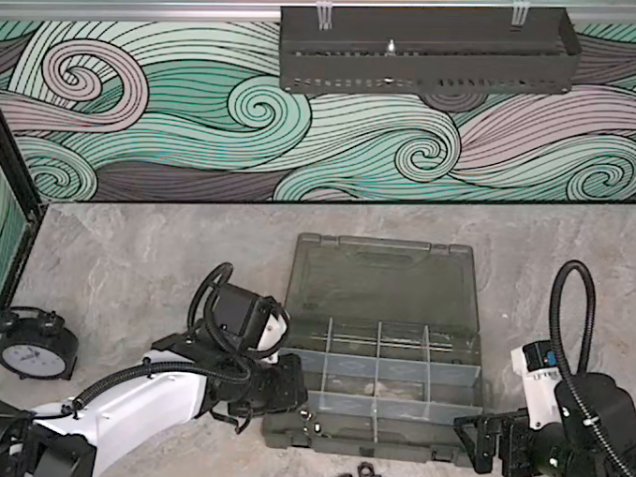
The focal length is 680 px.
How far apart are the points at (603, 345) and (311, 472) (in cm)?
49.1
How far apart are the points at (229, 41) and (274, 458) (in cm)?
61.3
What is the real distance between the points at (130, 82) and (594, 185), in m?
0.83
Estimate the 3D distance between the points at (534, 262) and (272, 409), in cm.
56.3
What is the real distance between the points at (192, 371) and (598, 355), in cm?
67.3
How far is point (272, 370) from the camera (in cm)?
81.5
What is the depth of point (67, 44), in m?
1.03
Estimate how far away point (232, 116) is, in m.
1.14
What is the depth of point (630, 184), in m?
1.25
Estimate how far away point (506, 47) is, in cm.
97.8
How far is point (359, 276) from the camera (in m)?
1.14
